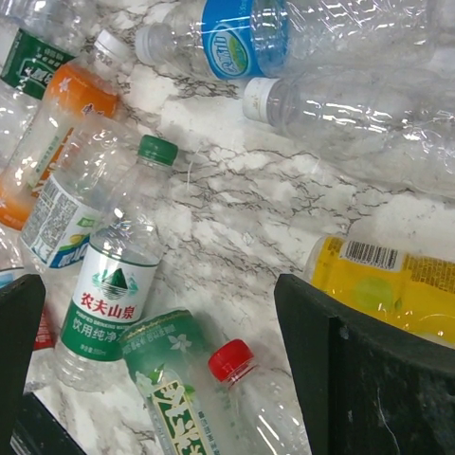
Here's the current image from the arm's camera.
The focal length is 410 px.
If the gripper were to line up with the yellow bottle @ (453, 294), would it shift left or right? right
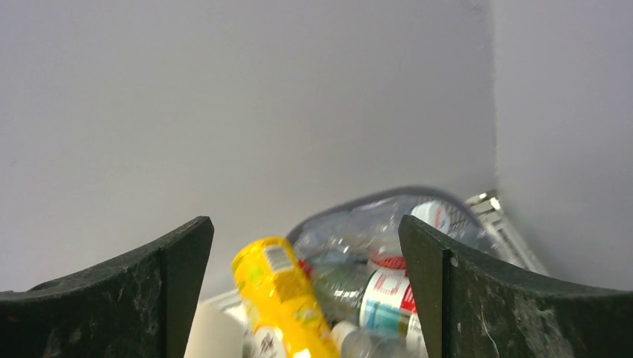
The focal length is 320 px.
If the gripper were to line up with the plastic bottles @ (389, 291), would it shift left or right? right
